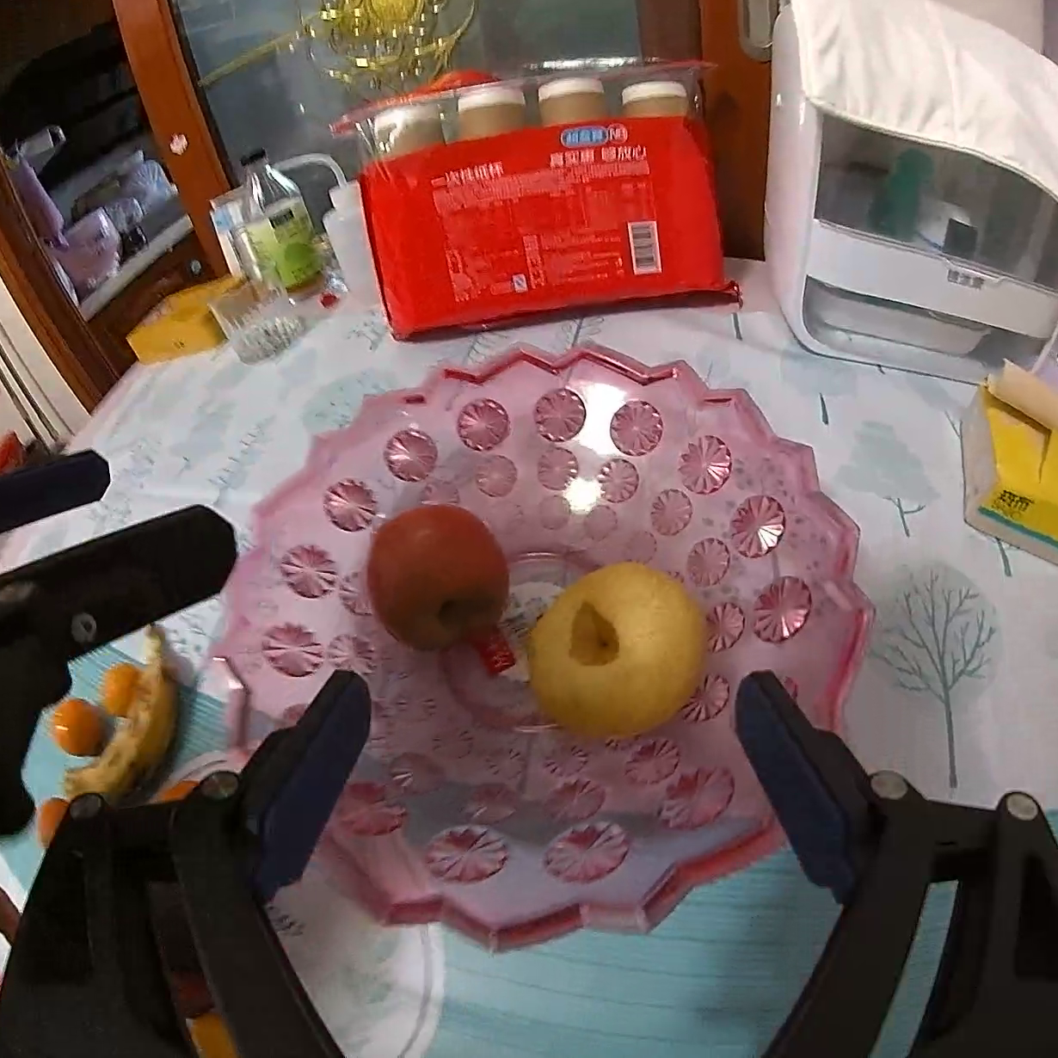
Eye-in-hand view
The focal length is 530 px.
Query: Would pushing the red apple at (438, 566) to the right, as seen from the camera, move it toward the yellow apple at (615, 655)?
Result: yes
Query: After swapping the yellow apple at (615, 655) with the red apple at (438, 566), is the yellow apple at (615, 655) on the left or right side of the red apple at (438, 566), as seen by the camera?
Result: left
